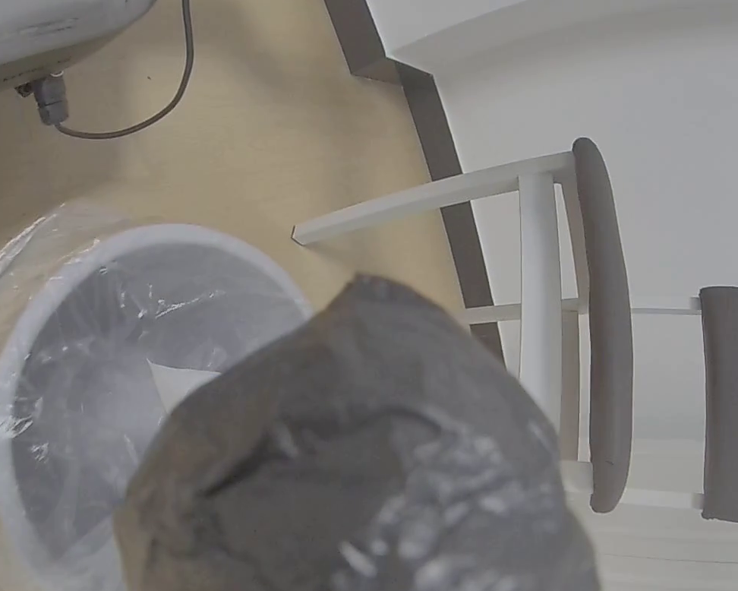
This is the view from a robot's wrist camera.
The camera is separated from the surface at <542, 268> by 386 millimeters.
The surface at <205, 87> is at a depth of 532 millimeters.
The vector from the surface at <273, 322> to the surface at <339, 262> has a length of 467 millimeters.
